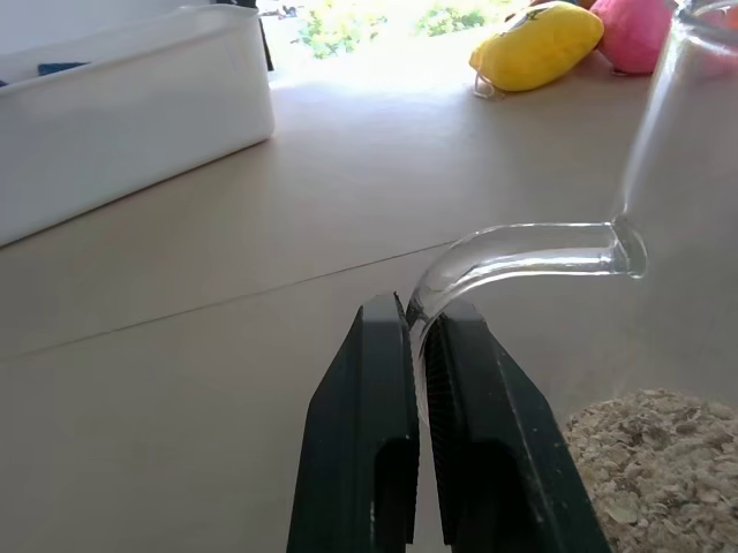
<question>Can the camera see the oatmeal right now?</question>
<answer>yes</answer>
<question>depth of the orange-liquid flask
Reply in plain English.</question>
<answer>I can't answer that: there isn't an orange-liquid flask in the photo.</answer>
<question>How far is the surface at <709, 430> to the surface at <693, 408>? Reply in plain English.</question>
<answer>I get 8 mm.</answer>
